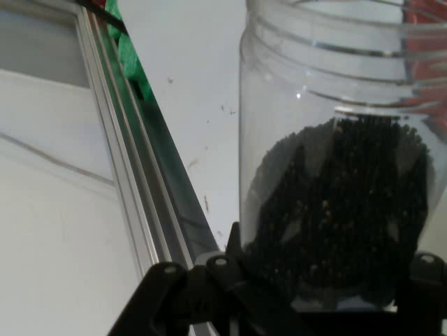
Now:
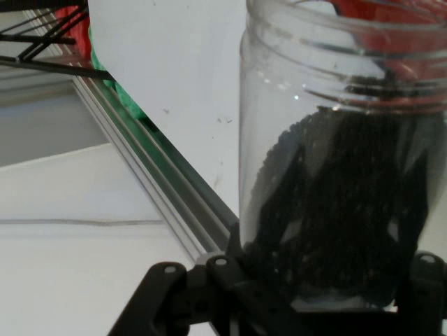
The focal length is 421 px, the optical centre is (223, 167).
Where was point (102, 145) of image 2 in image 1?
[81, 87]
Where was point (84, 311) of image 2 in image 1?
[3, 236]
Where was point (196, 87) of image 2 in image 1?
[213, 69]
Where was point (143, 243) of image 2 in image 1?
[86, 196]
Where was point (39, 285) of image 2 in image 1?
out of view
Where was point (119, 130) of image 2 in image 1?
[105, 81]
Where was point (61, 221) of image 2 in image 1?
[12, 141]
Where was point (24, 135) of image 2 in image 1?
[8, 44]
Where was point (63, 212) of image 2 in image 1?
[19, 133]
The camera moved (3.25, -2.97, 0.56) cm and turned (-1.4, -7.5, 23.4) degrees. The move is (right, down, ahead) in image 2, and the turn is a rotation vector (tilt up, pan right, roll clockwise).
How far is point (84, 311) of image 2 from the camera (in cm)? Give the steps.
Match in image 1: (3, 236)
Lens distortion: small
With the camera's turn undone = (3, 236) rotated by (1.4, 7.5, -23.4) degrees = (109, 289)
Disparity in x = 109 - 84 = 25 px
Pixels from centre = 109 - 223 = -114 px
Depth = (focal length * move right - pixels from centre * move ahead) / disparity = (421 * 3.25 - (-114) * 0.56) / 25 = (1368.25 - (-63.84)) / 25 = 1432.09 / 25 = 57.3 cm
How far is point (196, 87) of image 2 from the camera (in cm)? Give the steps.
Match in image 1: (213, 69)
Lens distortion: small
With the camera's turn undone = (213, 69) rotated by (1.4, 7.5, -23.4) degrees = (226, 59)
Disparity in x = 226 - 196 = 30 px
Pixels from centre = 226 - 223 = 3 px
Depth = (focal length * move right - pixels from centre * move ahead) / disparity = (421 * 3.25 - 3 * 0.56) / 30 = (1368.25 - 1.68) / 30 = 1366.57 / 30 = 45.6 cm
